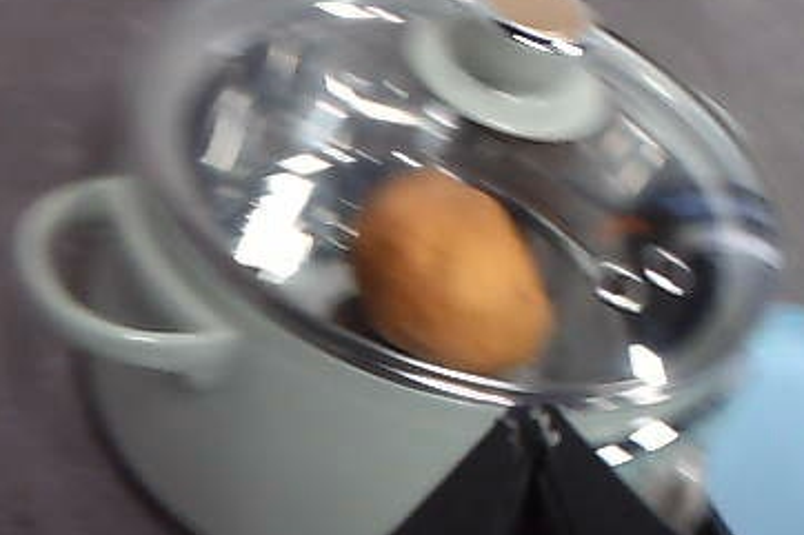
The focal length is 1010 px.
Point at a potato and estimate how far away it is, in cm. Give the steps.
Location: (449, 276)
Endpoints: (358, 230), (552, 322)
Size in the image = sqrt((552 - 358)^2 + (322 - 230)^2) = 215 px
Real size ≈ 8.4 cm
Distance from the camera = focal length * real size / size in the image = 1010 * 8.4 / 215 = 39.5 cm
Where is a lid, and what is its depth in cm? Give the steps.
Location: (245, 98)
Endpoints: (169, 16), (743, 335)
Size in the image = sqrt((743 - 169)^2 + (335 - 16)^2) = 657 px
Real size ≈ 22.4 cm
Distance from the camera = focal length * real size / size in the image = 1010 * 22.4 / 657 = 34.4 cm
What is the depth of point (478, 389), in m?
0.28
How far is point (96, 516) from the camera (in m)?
0.36
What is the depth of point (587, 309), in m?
0.45
